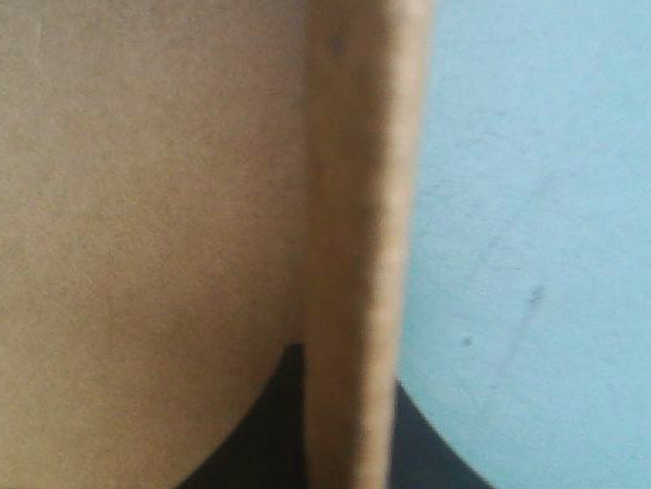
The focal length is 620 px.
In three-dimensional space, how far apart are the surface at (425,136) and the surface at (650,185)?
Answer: 0.103 m.
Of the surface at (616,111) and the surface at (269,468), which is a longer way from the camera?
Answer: The surface at (616,111).
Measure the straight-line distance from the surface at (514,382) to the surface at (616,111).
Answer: 0.130 m.
